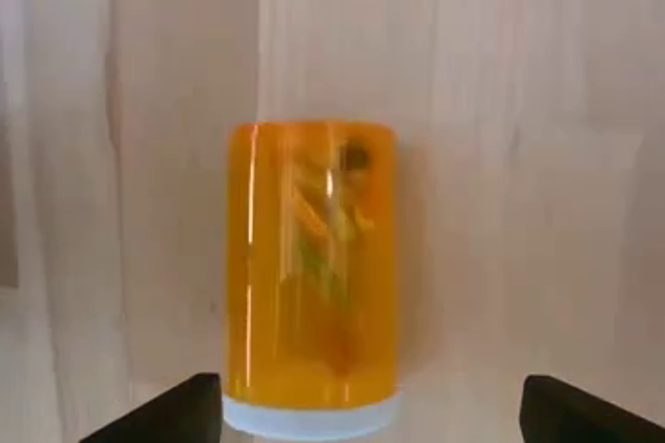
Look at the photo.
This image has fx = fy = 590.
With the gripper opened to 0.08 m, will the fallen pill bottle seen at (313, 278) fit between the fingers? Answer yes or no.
Yes.
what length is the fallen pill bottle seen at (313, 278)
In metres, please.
0.065
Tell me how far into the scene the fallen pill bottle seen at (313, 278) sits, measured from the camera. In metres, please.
0.120
